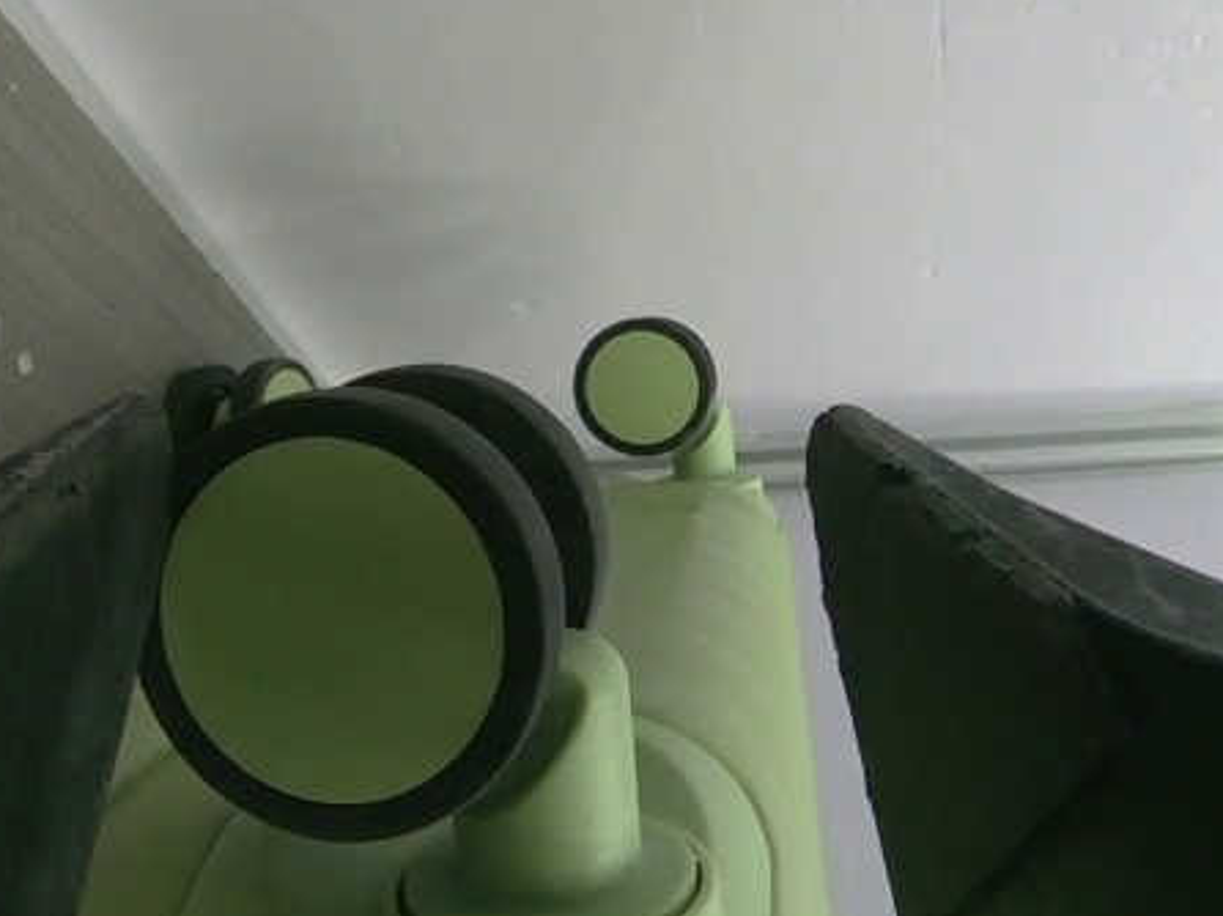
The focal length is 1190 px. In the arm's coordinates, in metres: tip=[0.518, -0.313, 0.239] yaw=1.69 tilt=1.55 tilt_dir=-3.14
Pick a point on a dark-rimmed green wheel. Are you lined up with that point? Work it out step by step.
Dark-rimmed green wheel: at (338, 621)
Spot straight below the gripper: (483, 427)
Error right in the picture ≈ -0.002 m
Error up in the picture ≈ -0.024 m
Picture right, in the arm's axes = (cos(yaw), sin(yaw)) = (cos(1.69), sin(1.69)) = (-0.119, 0.993)
Picture up, in the arm's axes = (-sin(yaw), cos(yaw)) = (-0.993, -0.119)
Move = error right · picture right + error up · picture up = -0.002 · (-0.119, 0.993) + (-0.024) · (-0.993, -0.119) = (0.024, 0.001) m
New position = tip + move = (0.518, -0.313) + (0.024, 0.001) = (0.542, -0.312) m
Length of the move = √(0.024² + 0.001²) = 0.024 m
Lined up (within 0.02 m)? 0.024 ≥ 0.02, so no
